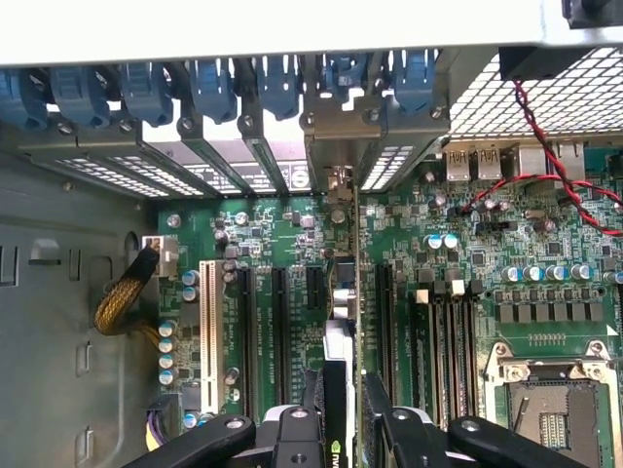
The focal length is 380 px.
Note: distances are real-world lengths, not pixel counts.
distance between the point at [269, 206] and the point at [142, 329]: 0.102m
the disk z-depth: Not in this picture
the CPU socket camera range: 0.220m
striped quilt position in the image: Not found
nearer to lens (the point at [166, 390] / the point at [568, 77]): The point at [568, 77]
